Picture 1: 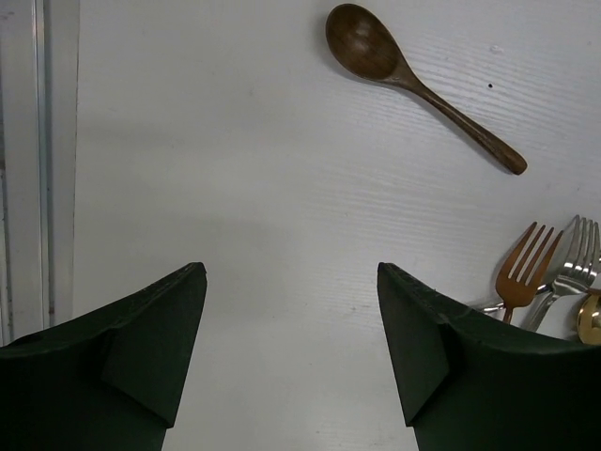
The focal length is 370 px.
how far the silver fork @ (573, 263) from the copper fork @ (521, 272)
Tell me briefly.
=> About 3.8cm.
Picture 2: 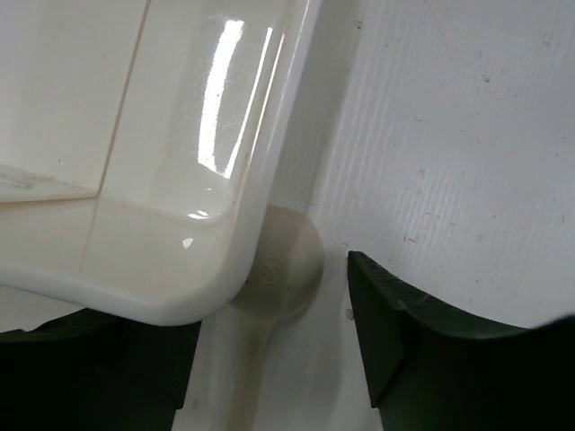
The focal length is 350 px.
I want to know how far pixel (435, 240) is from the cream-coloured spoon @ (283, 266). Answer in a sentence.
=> I get 6.9cm.
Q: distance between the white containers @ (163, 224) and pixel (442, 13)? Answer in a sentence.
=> They're about 15.3cm apart.
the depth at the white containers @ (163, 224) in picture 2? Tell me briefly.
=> Looks like 14.3cm.
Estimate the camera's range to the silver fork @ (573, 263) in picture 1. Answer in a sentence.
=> The silver fork @ (573, 263) in picture 1 sits about 26.2cm away.
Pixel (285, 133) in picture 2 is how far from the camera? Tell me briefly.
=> About 14.9cm from the camera.
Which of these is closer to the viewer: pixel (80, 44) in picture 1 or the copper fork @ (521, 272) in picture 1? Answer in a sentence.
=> Pixel (80, 44) in picture 1 is closer.
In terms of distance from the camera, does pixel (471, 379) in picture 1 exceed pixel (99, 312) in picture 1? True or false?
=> false
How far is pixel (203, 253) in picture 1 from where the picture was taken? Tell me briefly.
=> 25.0cm, roughly.
